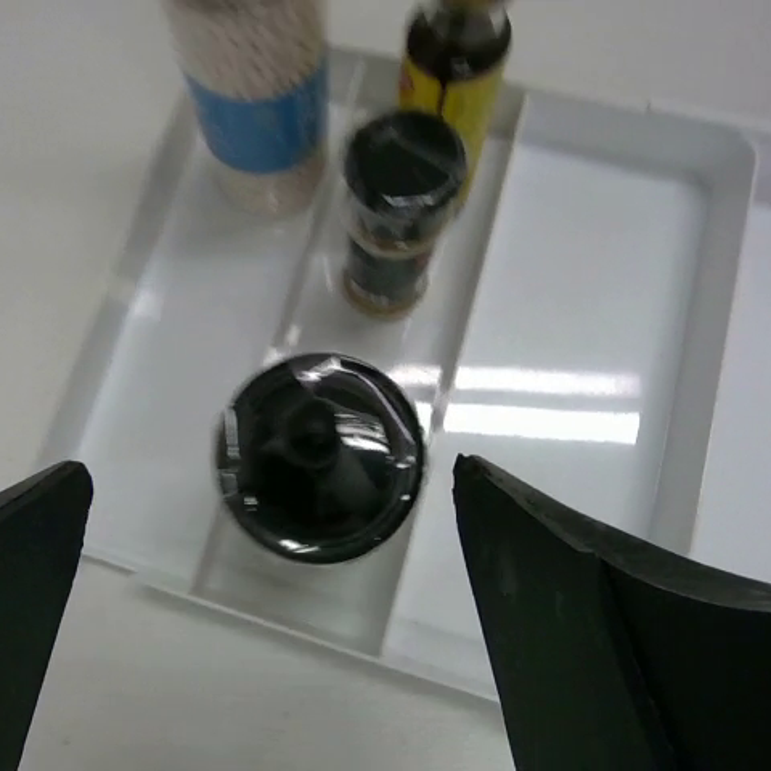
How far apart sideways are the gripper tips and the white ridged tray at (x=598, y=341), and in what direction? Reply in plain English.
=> For the white ridged tray: 15.0 cm right.
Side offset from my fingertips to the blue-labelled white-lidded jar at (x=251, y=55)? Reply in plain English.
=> Estimate: 0.8 cm left.
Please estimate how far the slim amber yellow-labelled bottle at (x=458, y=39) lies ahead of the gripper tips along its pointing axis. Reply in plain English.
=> About 14.1 cm, forward only.
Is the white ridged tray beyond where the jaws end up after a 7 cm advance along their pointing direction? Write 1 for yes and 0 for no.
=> 1
